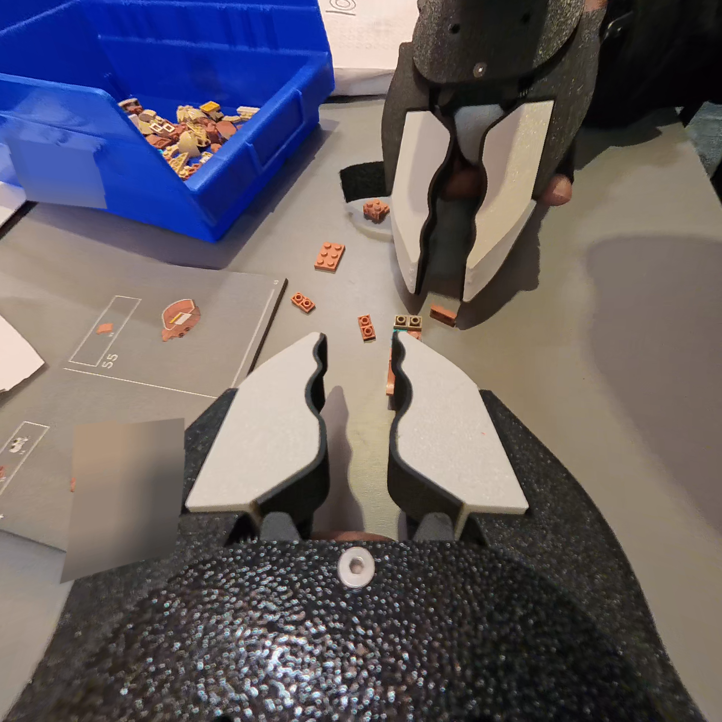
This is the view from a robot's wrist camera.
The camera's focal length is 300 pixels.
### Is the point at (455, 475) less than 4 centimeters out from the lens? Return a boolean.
false

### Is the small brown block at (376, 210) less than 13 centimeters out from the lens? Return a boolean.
false

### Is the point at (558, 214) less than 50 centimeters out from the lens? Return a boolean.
true

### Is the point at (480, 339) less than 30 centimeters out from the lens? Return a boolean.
true

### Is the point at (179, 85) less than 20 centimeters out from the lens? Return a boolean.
false

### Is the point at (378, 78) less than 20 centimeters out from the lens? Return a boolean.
false

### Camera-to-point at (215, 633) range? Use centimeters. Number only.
4.2

